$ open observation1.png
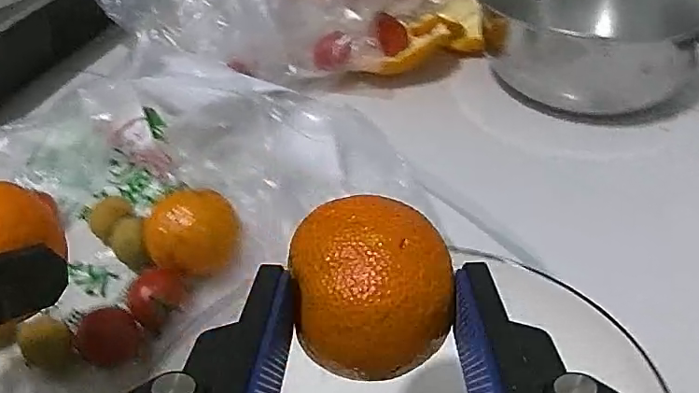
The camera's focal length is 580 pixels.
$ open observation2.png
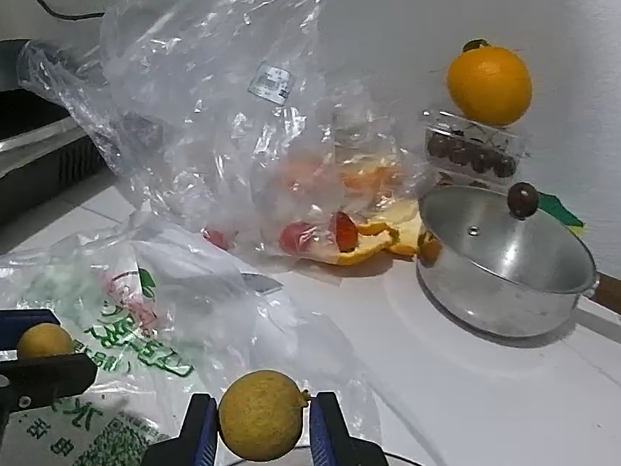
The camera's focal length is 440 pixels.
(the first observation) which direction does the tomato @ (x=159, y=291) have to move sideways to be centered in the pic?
Right

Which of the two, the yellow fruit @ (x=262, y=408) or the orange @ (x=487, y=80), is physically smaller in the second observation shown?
The yellow fruit

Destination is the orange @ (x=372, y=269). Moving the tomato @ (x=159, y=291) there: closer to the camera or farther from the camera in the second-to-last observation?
Closer

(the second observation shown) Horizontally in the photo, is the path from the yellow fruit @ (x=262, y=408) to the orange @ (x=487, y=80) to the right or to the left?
Right

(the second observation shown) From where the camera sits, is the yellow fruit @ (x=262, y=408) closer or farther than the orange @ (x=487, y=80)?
Closer

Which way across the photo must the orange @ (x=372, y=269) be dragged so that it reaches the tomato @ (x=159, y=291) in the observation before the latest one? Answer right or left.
Left

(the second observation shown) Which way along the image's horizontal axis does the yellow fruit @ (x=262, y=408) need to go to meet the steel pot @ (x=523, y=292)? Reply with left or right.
Right

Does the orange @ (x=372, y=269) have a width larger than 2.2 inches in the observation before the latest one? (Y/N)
N

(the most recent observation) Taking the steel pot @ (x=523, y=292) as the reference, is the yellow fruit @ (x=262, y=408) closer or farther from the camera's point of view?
Closer

